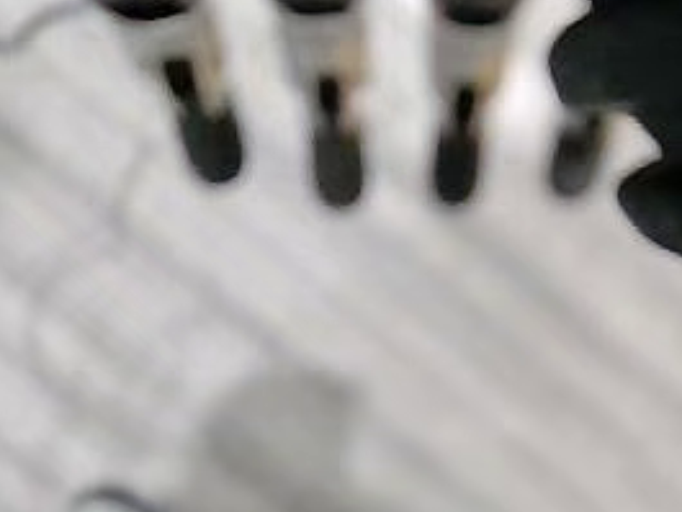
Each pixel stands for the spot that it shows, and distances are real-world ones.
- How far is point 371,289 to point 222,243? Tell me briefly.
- ~126 mm
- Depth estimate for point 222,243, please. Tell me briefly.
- Looks like 613 mm.
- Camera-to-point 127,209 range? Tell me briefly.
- 599 mm.
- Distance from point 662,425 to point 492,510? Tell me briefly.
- 185 mm
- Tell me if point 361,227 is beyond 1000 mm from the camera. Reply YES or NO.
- NO
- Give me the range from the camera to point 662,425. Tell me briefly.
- Somewhere near 676 mm.
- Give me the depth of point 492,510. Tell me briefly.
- It's about 612 mm away.
